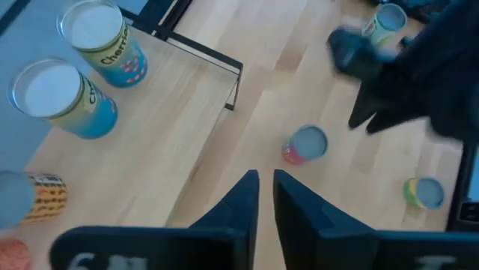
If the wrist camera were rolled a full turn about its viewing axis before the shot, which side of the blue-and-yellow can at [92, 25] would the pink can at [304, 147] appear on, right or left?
right

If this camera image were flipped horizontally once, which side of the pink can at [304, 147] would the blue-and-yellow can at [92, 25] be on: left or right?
right

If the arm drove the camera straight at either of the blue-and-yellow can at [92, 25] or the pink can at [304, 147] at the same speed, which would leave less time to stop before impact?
the blue-and-yellow can

